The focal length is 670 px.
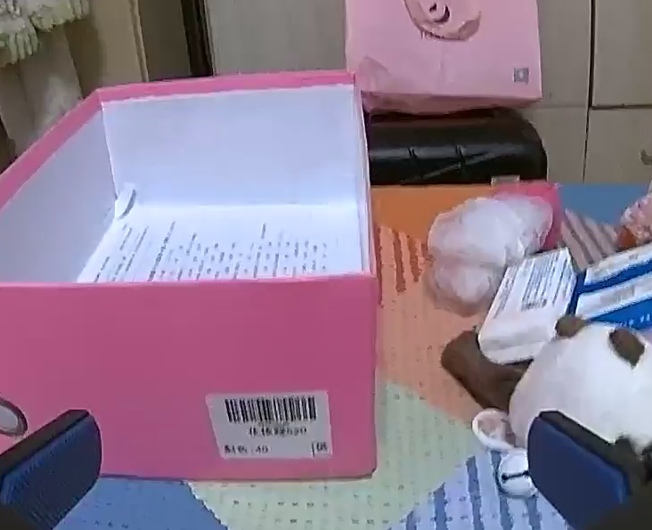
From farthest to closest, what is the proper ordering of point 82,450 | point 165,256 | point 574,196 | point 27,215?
point 574,196, point 165,256, point 27,215, point 82,450

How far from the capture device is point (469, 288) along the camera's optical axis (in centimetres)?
38.3

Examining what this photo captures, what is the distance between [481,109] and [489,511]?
901 mm

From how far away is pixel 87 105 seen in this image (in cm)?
46.5

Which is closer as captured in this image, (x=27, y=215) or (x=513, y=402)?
(x=513, y=402)

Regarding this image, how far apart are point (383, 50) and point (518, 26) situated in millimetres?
225

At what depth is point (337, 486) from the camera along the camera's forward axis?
29.1 cm

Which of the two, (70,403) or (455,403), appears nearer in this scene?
(70,403)

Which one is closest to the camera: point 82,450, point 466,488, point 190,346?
point 82,450

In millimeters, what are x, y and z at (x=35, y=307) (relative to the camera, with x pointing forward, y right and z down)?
(245, -115, 17)

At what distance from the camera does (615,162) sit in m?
1.25

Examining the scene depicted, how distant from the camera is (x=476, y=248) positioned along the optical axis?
0.38m

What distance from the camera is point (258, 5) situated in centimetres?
110.5

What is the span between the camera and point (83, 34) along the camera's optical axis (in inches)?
48.70

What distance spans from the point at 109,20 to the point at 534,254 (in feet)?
3.64

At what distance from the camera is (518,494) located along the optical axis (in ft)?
0.90

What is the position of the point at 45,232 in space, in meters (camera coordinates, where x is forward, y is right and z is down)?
(0.398, -0.178, -0.021)

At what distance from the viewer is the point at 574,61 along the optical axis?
1148mm

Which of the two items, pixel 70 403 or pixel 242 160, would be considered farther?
pixel 242 160

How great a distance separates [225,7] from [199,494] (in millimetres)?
1000

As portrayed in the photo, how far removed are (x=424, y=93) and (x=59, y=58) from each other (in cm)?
72.1

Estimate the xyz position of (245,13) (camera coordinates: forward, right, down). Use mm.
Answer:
(1112, -141, -444)

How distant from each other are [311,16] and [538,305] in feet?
2.98
